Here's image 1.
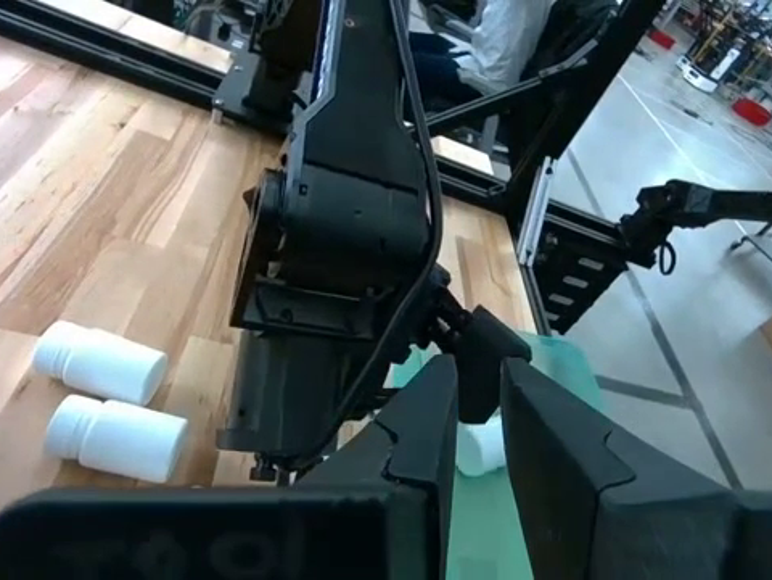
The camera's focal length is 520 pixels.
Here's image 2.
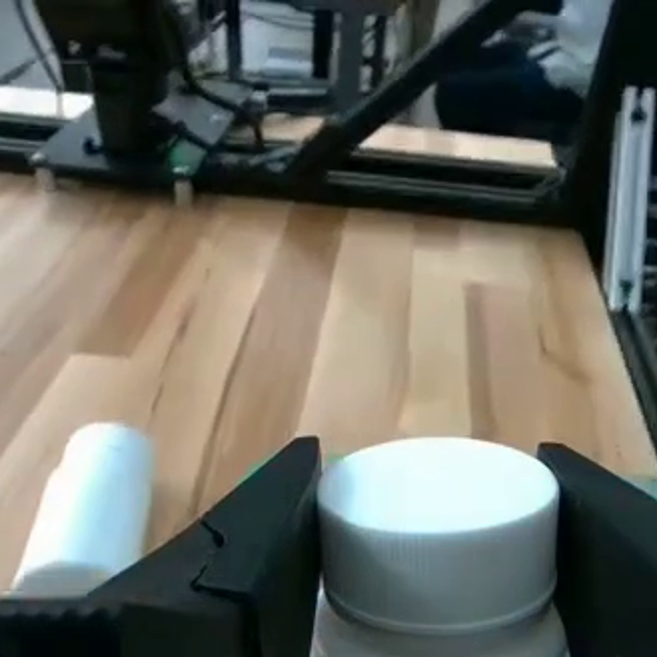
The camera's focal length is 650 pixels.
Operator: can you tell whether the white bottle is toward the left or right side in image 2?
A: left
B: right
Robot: B: right
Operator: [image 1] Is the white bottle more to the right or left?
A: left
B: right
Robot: A: left
